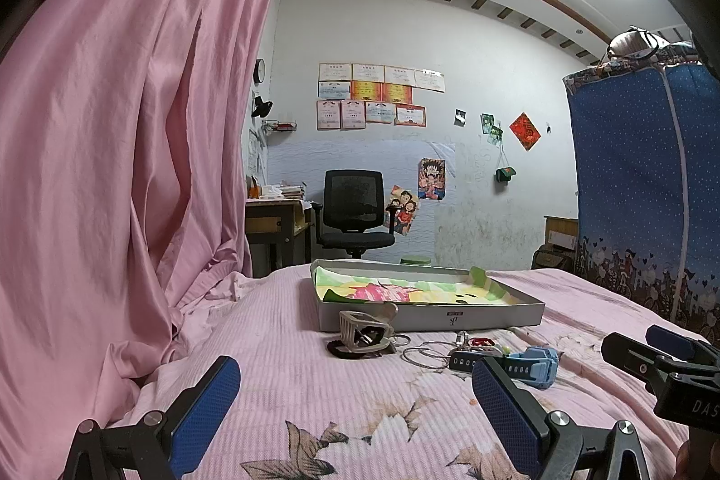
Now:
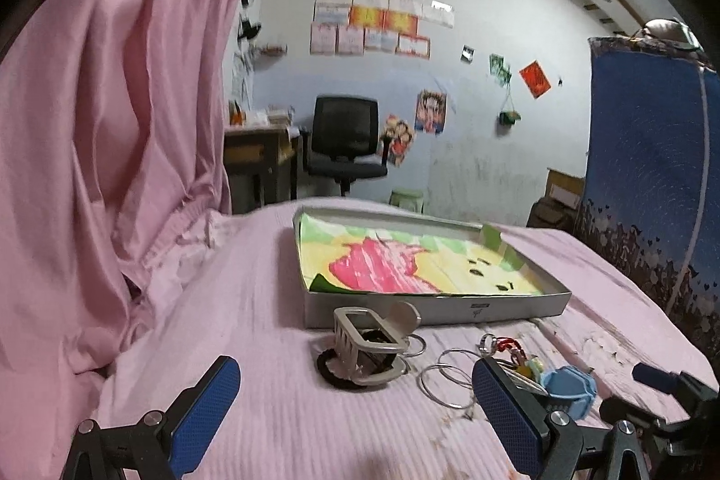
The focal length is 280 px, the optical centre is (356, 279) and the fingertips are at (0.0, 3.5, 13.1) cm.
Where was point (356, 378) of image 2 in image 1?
[354, 349]
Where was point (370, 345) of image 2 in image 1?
[363, 321]
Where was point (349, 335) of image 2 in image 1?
[349, 320]
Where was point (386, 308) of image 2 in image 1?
[379, 314]
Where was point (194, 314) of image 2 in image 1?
[234, 325]
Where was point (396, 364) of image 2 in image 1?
[383, 342]
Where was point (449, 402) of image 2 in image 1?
[423, 364]
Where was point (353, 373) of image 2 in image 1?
[352, 347]
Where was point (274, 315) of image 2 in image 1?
[297, 324]
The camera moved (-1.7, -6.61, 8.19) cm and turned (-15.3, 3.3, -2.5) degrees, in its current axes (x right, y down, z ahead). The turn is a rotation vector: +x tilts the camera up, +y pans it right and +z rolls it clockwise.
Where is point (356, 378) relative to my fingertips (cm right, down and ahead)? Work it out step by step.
Same point in image 1: (354, 349)
Lens distortion: small
Corrected for the turn = (354, 349) rotated by (15.3, -3.3, 2.5) degrees = (337, 272)
Parallax in y = 272 - 378 = -106 px
Pixels from centre = 272 - 279 = -7 px
Depth = (focal length · move down - pixels from centre · move ahead) / parallax = (280 · (-6.61) - (-7) · 8.19) / (-106) = (-1850.8 - (-57.33)) / (-106) = -1793.47 / (-106) = 16.9 cm
Right of the camera ≈ 0.0 cm
Down from the camera ≈ 6.2 cm
From the fingertips = (right, down, depth) - fingertips = (0.0, 6.2, 16.9) - (0.0, 3.5, 13.1) = (0.0, 2.7, 3.8) cm
Between the fingers? no
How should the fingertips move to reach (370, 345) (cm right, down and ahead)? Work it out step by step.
Same point in image 1: (363, 321)
Lens distortion: small
Corrected for the turn = (363, 321) rotated by (15.3, -3.3, 2.5) degrees = (347, 246)
Parallax in y = 246 - 345 = -99 px
Pixels from centre = 246 - 279 = -33 px
Depth = (focal length · move down - pixels from centre · move ahead) / parallax = (280 · (-6.61) - (-33) · 8.19) / (-99) = (-1850.8 - (-270.27)) / (-99) = -1580.53 / (-99) = 16.0 cm
Right of the camera = (x - centre x) · depth / focal length = (370 - 356) · 16.0 / 280 = 0.8 cm
Down from the camera = (y - centre y) · depth / focal length = (345 - 279) · 16.0 / 280 = 3.8 cm
From the fingertips = (right, down, depth) - fingertips = (0.8, 3.8, 16.0) - (0.0, 3.5, 13.1) = (0.8, 0.3, 2.9) cm
Between the fingers? no
